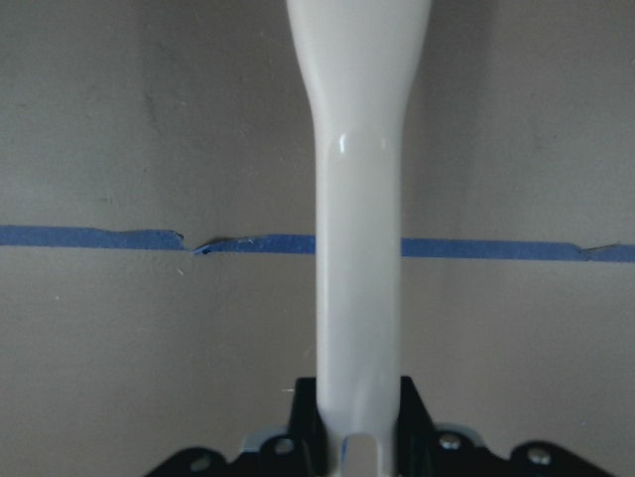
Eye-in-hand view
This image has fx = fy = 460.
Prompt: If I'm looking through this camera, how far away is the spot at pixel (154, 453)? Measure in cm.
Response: Somewhere near 26.8cm.

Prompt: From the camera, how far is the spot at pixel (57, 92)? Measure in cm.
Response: I'd estimate 17.9cm.

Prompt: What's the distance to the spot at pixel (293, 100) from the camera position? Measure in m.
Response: Depth: 0.186m.

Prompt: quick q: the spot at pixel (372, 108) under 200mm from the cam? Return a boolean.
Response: true

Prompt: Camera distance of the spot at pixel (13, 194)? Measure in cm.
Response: 19.6cm or so.

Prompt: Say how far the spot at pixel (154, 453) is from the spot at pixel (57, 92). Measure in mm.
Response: approx 204mm

